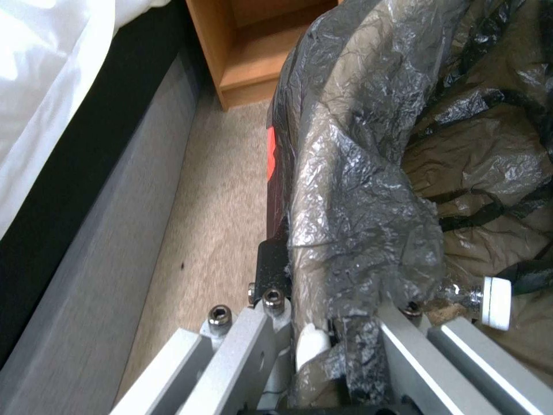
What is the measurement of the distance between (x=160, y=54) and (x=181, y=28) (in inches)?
5.23

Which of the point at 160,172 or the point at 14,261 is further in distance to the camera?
the point at 160,172

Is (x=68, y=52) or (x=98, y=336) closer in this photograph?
(x=68, y=52)

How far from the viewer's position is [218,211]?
68.9 centimetres

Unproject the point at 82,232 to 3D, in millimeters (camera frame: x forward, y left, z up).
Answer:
(484, 334, -30)

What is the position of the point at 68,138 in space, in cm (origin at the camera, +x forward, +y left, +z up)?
(44.4, 32.8, 8.5)

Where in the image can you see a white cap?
(496,302)

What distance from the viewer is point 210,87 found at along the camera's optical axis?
0.995 metres

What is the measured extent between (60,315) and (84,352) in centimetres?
6.8

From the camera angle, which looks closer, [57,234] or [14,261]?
[14,261]

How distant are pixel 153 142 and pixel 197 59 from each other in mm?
400

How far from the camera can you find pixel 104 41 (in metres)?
0.423

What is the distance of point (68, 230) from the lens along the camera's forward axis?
1.496 feet

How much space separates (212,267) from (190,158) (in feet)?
1.038

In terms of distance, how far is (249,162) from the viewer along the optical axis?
0.751 metres

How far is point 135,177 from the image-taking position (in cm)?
59.7

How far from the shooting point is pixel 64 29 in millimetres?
386

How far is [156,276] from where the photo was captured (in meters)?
0.637

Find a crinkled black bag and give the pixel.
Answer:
(358, 190)
